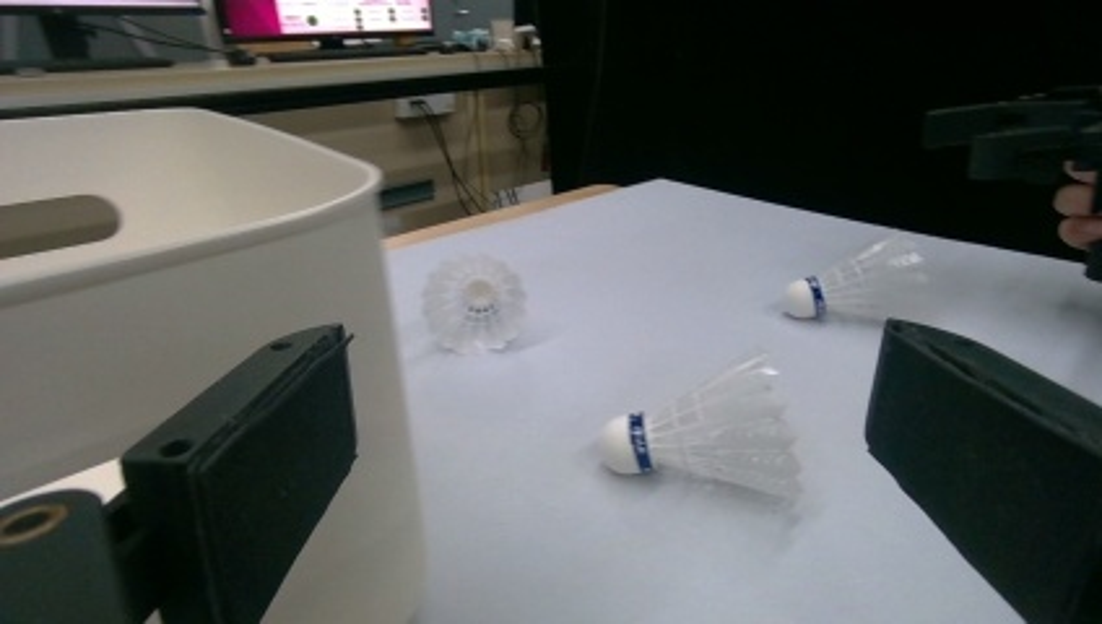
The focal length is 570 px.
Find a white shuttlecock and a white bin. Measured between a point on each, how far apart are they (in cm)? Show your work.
White shuttlecock: pixel (718, 435), depth ≈ 23.9 cm
White bin: pixel (240, 261), depth ≈ 10.5 cm
Difference in the image plane ≈ 14.3 cm
Depth difference = 23.9 − 10.5 = 13.4 cm
Distance = √(difference in the image plane² + depth difference²) = √(14.3² + 13.4²) = 19.6 cm
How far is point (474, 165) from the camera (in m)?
1.71
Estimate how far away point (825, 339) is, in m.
0.35
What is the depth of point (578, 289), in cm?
43.4
